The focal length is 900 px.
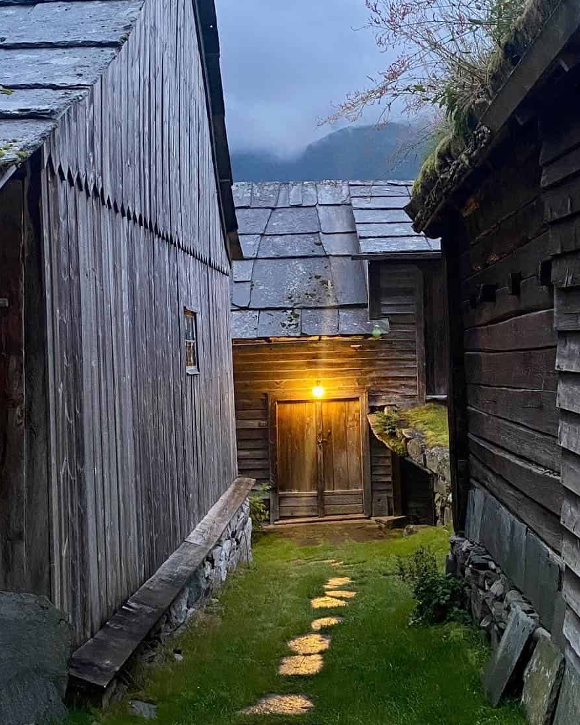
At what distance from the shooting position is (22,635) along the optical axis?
17.4ft

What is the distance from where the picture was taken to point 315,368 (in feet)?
56.4

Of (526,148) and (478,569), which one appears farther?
(478,569)

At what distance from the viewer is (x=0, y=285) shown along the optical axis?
17.1ft

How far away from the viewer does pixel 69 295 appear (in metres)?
5.68

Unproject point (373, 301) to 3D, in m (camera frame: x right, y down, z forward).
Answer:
(1.57, -1.15, 16.90)

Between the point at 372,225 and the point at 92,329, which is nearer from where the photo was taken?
the point at 92,329

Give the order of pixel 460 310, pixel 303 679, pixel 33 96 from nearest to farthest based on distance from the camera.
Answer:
pixel 33 96, pixel 303 679, pixel 460 310

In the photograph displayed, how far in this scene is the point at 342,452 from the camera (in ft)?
56.8

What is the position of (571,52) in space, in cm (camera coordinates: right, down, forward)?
(115, -127, 362)

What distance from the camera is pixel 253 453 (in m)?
17.4

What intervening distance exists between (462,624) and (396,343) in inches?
382

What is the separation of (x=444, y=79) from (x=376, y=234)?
11.7 metres

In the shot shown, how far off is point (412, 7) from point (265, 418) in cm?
1273

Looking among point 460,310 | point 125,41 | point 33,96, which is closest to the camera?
point 33,96

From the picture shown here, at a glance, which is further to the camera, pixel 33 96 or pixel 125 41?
pixel 125 41

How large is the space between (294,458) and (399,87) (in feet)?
39.8

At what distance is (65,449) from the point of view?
5.52 meters

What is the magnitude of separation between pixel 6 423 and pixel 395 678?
3258 millimetres

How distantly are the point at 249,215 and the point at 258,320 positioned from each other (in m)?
3.82

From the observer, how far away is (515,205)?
6011 millimetres

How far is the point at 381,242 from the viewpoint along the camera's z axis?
1683 cm

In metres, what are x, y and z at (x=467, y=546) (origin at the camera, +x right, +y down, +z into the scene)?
(1.60, 1.65, 8.10)
